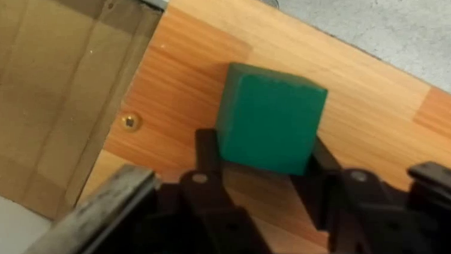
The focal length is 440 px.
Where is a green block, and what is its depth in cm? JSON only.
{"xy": [271, 119], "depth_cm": 14.4}
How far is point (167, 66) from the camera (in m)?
0.167
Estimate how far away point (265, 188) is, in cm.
17.3
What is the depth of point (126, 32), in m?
0.246
